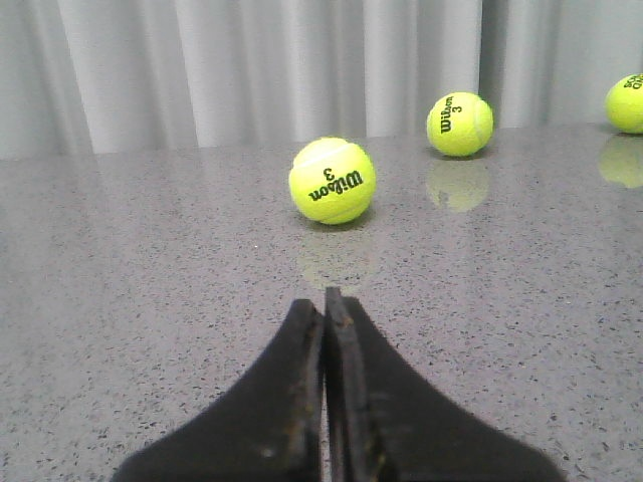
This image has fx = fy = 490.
farther item, the spot at pixel (550,367) vs the spot at pixel (172,81): spot at pixel (172,81)
the spot at pixel (255,334) vs the spot at pixel (558,241) nearer: spot at pixel (255,334)
the spot at pixel (431,260) range from camera (metres): 0.331
the spot at pixel (593,444) observed depth (metres): 0.188
measured distance the spot at pixel (431,260) to the spot at pixel (593,444) (metres): 0.157
real distance the spot at pixel (558,241) to the spot at pixel (172,81) (metres): 0.512
distance between the spot at pixel (550,367) and the spot at pixel (255,334) (metres): 0.147
